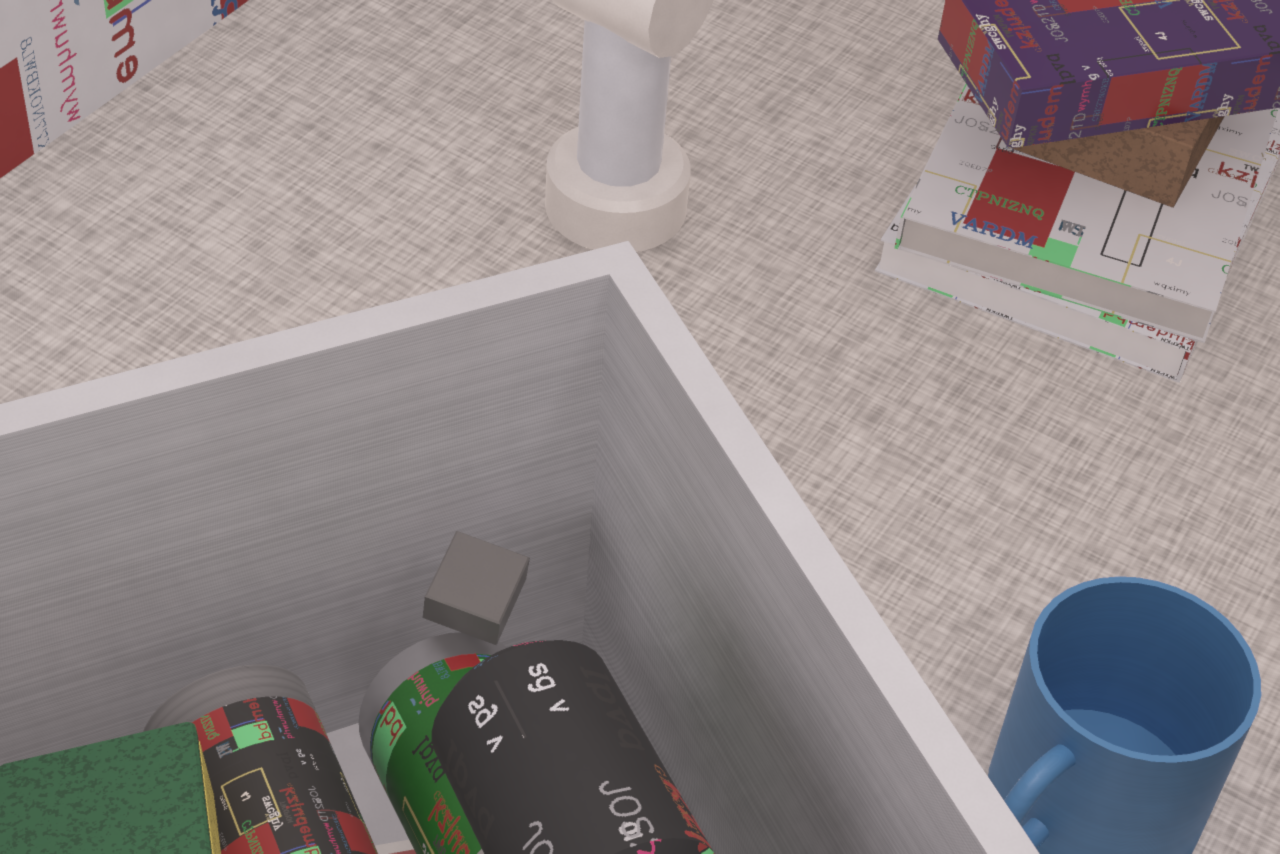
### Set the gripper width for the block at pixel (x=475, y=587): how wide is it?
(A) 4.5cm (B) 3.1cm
(B)

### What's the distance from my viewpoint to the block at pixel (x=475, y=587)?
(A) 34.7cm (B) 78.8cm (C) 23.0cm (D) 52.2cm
(B)

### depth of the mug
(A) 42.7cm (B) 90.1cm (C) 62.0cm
(B)

